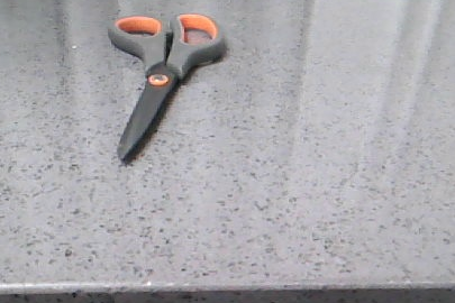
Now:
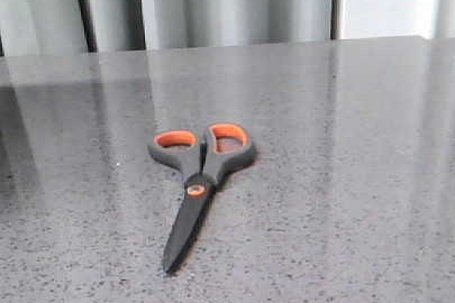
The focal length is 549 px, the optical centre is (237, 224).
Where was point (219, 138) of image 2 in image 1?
[187, 30]
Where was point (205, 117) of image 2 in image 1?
[172, 7]
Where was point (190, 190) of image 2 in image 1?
[152, 79]
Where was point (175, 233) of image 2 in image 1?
[134, 122]
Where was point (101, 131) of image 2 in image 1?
[57, 11]
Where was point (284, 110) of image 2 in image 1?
[259, 9]
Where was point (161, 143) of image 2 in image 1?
[123, 28]
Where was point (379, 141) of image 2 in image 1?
[355, 49]
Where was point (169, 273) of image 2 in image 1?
[124, 162]
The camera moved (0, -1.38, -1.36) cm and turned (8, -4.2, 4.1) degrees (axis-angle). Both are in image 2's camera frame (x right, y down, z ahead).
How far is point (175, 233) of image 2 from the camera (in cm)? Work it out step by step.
Same point in image 1: (134, 122)
Lens distortion: small
With the camera's turn undone = (134, 122) rotated by (-8, 4.2, -4.1) degrees = (172, 206)
Parallax in y = 206 - 233 = -27 px
Pixels from centre = 206 - 224 = -18 px
Depth = (focal length * move down - pixels from centre * move ahead) / parallax = (549 * (-1.38) - (-18) * (-1.36)) / (-27) = (-757.62 - 24.48) / (-27) = -782.1 / (-27) = 29.0 cm
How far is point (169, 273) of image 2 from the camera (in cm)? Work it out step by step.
Same point in image 1: (124, 162)
Lens distortion: small
With the camera's turn undone = (124, 162) rotated by (-8, 4.2, -4.1) degrees = (165, 246)
Parallax in y = 246 - 273 = -27 px
Pixels from centre = 246 - 224 = 22 px
Depth = (focal length * move down - pixels from centre * move ahead) / parallax = (549 * (-1.38) - 22 * (-1.36)) / (-27) = (-757.62 - (-29.92)) / (-27) = -727.7 / (-27) = 27.0 cm
